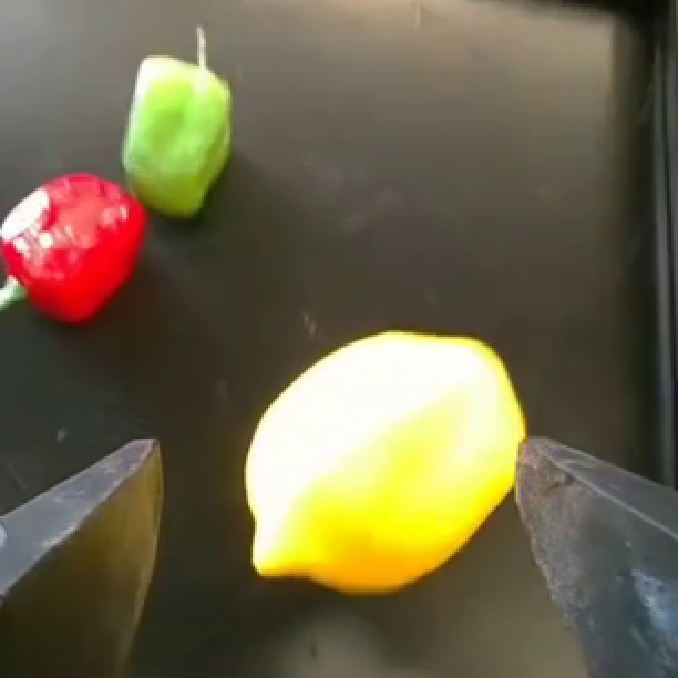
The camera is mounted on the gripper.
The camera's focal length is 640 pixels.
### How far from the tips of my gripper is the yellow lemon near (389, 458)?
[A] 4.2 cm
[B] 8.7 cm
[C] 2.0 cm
[C]

